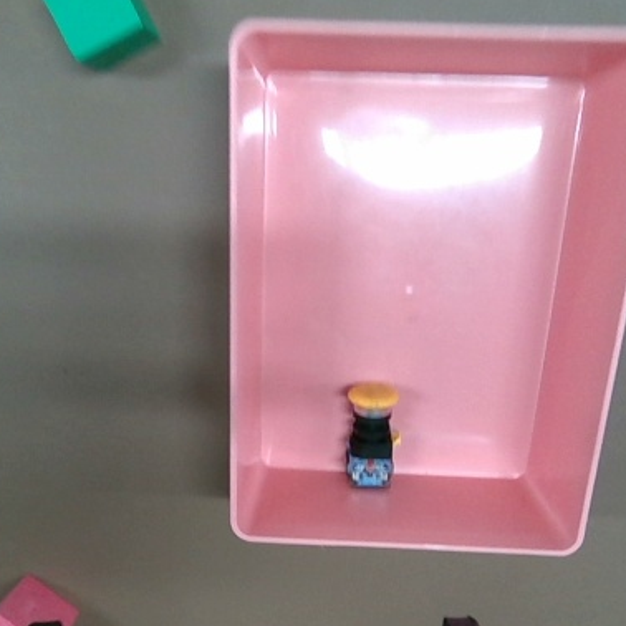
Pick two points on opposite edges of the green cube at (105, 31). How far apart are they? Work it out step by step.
Physical size ≈ 5.9 cm
Opposite edges: (60, 31), (156, 31)
Size in pixels = 156 − 60 = 96 px
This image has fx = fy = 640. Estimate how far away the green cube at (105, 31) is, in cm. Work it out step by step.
Distance from the camera = focal length × physical size ÷ size in pixels = 640 × 5.9 ÷ 96 = 39.3 cm
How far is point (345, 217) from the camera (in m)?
0.47
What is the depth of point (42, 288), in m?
0.50
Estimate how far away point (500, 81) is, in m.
0.43
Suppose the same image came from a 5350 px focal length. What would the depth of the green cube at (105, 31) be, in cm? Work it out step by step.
Distance from the camera = focal length × physical size ÷ size in pixels = 5350 × 5.9 ÷ 96 = 328.8 cm
